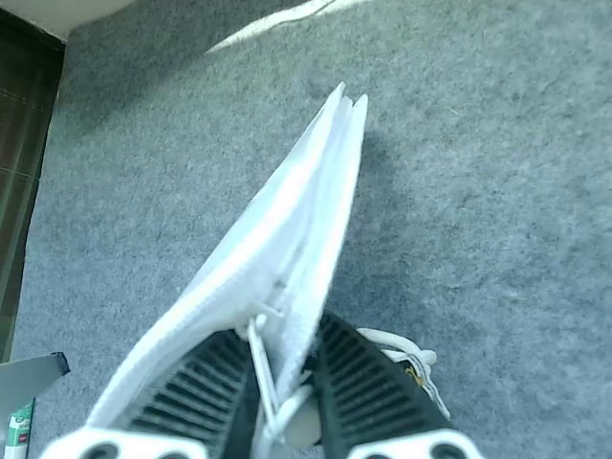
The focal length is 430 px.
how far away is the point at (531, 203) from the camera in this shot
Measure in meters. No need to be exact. approximately 0.22 meters
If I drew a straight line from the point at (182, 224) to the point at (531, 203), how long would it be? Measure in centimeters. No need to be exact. approximately 28 centimeters
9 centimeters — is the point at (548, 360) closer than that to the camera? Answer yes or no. no
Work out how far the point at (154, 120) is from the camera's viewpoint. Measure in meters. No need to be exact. approximately 0.43 meters
